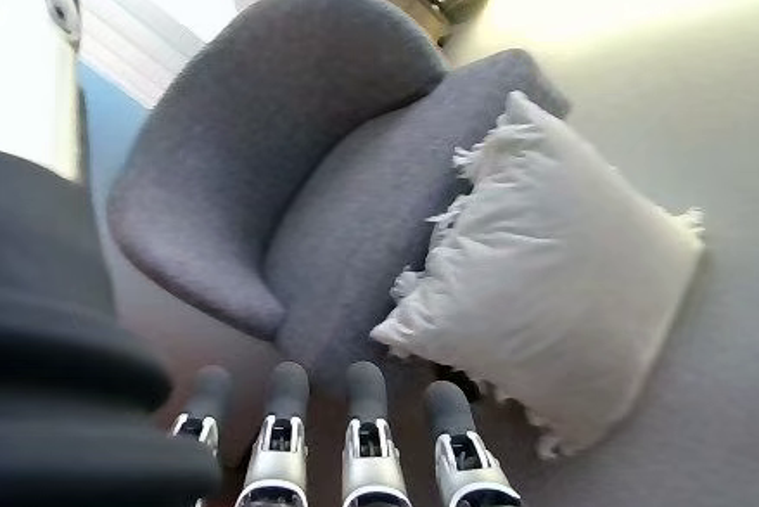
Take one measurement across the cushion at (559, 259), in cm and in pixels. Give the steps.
Real size: about 34.6 cm
Edges: (479, 380), (618, 173)
Size in pixels = sqrt((618 - 479)^2 + (380 - 173)^2) = 249 px
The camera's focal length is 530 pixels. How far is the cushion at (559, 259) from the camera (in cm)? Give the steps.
Distance from the camera = focal length * real size / size in pixels = 530 * 34.6 / 249 = 73.6 cm
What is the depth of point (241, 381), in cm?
156.8
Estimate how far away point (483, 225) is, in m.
0.73
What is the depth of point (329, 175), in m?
1.18
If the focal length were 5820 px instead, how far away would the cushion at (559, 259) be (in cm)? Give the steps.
Distance from the camera = focal length * real size / size in pixels = 5820 * 34.6 / 249 = 808.7 cm
